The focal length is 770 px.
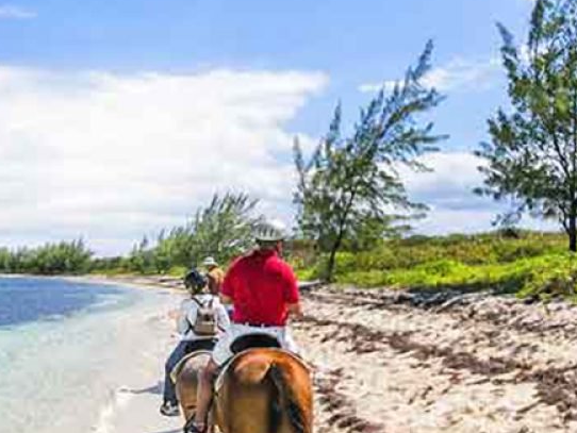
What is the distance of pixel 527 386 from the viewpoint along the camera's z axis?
1086 centimetres

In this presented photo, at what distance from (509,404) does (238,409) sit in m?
4.37

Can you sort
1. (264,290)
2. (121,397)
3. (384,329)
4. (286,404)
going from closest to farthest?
(286,404)
(264,290)
(121,397)
(384,329)

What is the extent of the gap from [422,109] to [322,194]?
291 inches

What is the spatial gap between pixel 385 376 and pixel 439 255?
104 ft

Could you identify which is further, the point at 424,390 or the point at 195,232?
the point at 195,232

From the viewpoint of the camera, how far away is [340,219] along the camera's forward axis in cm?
4350

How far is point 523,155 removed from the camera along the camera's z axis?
29.1 meters

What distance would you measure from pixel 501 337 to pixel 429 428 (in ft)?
19.1

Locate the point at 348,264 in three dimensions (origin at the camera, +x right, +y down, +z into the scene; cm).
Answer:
(358, 286, 4591)

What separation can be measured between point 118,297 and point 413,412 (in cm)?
5383

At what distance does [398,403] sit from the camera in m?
12.1

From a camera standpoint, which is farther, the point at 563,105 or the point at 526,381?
the point at 563,105

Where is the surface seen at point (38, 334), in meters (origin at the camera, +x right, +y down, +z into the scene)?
(-10.90, 5.16, 33.35)

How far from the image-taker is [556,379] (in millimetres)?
10936

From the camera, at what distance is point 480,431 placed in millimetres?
9327

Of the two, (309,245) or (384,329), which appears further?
(309,245)

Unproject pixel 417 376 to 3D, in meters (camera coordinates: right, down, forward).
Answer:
(2.27, 2.81, 13.51)

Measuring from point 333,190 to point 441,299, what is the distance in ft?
67.1

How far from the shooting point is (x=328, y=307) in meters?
28.6

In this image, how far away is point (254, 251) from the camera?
870 centimetres

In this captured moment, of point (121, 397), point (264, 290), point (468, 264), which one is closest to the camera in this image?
point (264, 290)

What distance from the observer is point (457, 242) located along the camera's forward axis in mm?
57544
